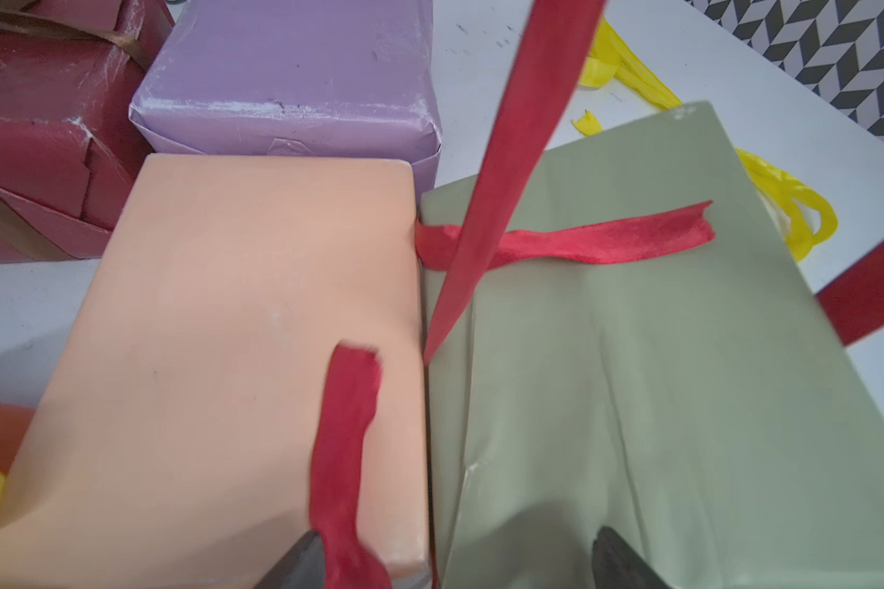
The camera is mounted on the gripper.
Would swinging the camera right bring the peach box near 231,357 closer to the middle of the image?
no
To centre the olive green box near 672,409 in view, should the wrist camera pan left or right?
right
